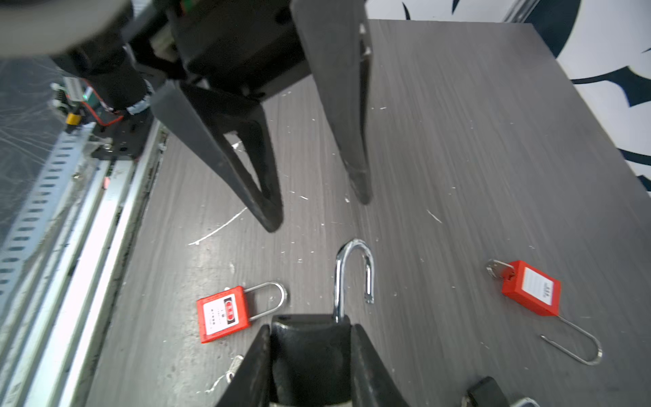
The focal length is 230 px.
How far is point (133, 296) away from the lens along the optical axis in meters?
0.248

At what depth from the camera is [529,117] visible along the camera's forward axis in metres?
0.387

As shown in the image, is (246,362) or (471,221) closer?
(246,362)

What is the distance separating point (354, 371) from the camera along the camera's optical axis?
8.1 cm

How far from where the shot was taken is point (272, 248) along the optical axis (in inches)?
10.85

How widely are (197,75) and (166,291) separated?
233 millimetres

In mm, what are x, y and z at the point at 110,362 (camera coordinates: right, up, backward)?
(-196, -144, -223)

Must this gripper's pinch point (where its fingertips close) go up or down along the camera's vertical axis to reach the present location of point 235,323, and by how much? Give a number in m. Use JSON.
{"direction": "down", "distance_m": 0.057}

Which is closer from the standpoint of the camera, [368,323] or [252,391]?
[252,391]

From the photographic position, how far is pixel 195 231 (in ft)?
0.920

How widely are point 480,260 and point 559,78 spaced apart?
16.50 inches

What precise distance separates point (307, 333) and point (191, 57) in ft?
0.364

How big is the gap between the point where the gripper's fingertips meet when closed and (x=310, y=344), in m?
0.008

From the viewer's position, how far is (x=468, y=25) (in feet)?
1.611

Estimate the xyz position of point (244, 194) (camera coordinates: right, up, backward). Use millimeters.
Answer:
(-33, 5, -114)

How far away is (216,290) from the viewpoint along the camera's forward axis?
0.254m

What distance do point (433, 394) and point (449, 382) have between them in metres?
0.021

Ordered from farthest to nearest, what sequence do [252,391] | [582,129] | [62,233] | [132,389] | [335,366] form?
1. [582,129]
2. [62,233]
3. [132,389]
4. [335,366]
5. [252,391]

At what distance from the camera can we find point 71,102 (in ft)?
1.023

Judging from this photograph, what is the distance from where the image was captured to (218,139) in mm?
106

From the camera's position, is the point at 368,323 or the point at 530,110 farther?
the point at 530,110

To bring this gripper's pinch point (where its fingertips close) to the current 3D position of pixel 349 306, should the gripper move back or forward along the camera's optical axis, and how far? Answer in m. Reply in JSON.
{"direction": "forward", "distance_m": 0.158}

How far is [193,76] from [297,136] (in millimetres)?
248

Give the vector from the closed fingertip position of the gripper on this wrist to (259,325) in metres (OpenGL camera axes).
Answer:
(-0.053, -0.068, -0.147)

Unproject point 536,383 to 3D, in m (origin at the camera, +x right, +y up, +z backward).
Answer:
(0.230, -0.169, -0.231)

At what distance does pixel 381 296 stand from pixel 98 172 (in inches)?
15.43

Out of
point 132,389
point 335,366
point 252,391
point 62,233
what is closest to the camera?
point 252,391
